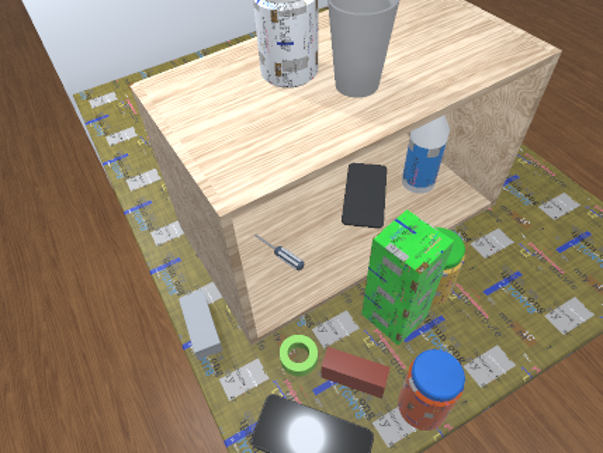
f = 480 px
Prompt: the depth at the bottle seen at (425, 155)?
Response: It's 32.4 inches away.

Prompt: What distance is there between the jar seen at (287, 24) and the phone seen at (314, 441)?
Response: Best guess: 20.6 inches.

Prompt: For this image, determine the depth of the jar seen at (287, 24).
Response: Looks like 21.4 inches.

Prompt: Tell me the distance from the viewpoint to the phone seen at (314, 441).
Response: Approximately 25.2 inches.

